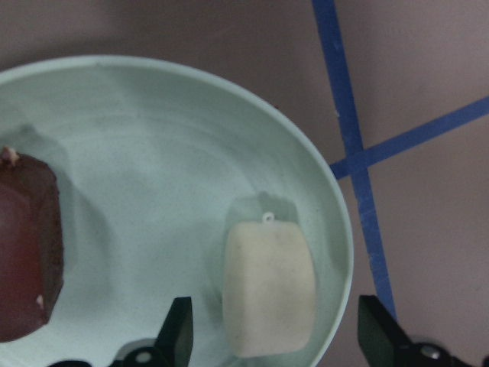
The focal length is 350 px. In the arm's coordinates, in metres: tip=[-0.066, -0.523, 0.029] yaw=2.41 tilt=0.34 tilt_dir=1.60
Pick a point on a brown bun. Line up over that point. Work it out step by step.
Brown bun: at (27, 245)
Where the gripper would land: (273, 311)
Error right in the image ≈ -0.089 m
Error up in the image ≈ 0.052 m
Image right, in the arm's axes = (cos(yaw), sin(yaw)) = (cos(2.41), sin(2.41)) = (-0.744, 0.668)
Image up, in the arm's axes = (-sin(yaw), cos(yaw)) = (-0.668, -0.744)
Move = error right × image right + error up × image up = -0.089 × (-0.744, 0.668) + 0.052 × (-0.668, -0.744) = (0.031, -0.098) m
Target = tip + move = (-0.066, -0.523) + (0.031, -0.098) = (-0.035, -0.621) m
Length of the move = √(0.031² + (-0.098)²) = 0.103 m
Lined up before moving (within 0.02 m)? 0.103 ≥ 0.02, so no
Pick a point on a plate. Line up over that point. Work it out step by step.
Plate: at (153, 137)
Where the gripper would land: (273, 311)
Error right in the image ≈ -0.046 m
Error up in the image ≈ 0.078 m
Image right, in the arm's axes = (cos(yaw), sin(yaw)) = (cos(2.41), sin(2.41)) = (-0.744, 0.668)
Image up, in the arm's axes = (-sin(yaw), cos(yaw)) = (-0.668, -0.744)
Move = error right × image right + error up × image up = -0.046 × (-0.744, 0.668) + 0.078 × (-0.668, -0.744) = (-0.018, -0.089) m
Target = tip + move = (-0.066, -0.523) + (-0.018, -0.089) = (-0.084, -0.612) m
Length of the move = √((-0.018)² + (-0.089)²) = 0.091 m
Lined up before moving (within 0.02 m)? 0.091 ≥ 0.02, so no
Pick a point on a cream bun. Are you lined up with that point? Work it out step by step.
Cream bun: at (268, 289)
Where the gripper would land: (273, 311)
Error right in the image ≈ -0.005 m
Error up in the image ≈ 0.019 m
Image right, in the arm's axes = (cos(yaw), sin(yaw)) = (cos(2.41), sin(2.41)) = (-0.744, 0.668)
Image up, in the arm's axes = (-sin(yaw), cos(yaw)) = (-0.668, -0.744)
Move = error right × image right + error up × image up = -0.005 × (-0.744, 0.668) + 0.019 × (-0.668, -0.744) = (-0.009, -0.017) m
Target = tip + move = (-0.066, -0.523) + (-0.009, -0.017) = (-0.075, -0.540) m
Length of the move = √((-0.009)² + (-0.017)²) = 0.019 m
Lined up (within 0.02 m)? 0.019 < 0.02, so yes
